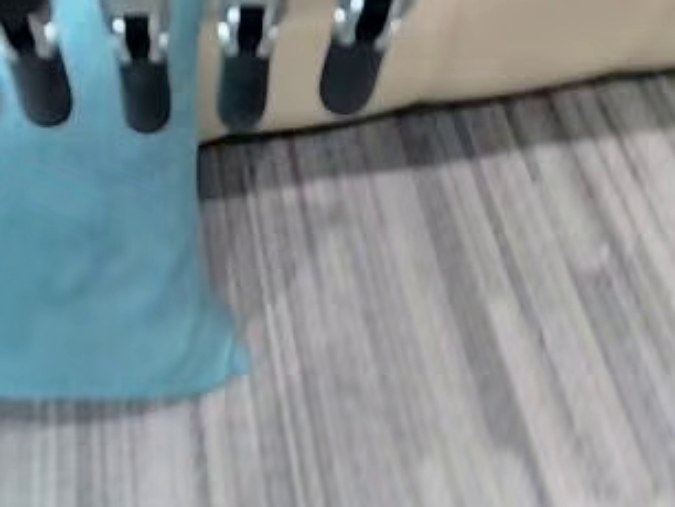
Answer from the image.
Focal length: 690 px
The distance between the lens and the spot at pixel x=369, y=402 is 62.0 centimeters.
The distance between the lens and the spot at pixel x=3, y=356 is 51.0 centimeters.
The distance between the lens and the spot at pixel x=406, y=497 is 58.8 centimeters.
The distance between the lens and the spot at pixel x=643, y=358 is 66.3 centimeters.
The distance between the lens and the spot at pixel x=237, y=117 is 18.4 centimeters.
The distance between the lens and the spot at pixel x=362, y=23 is 13.7 centimeters.
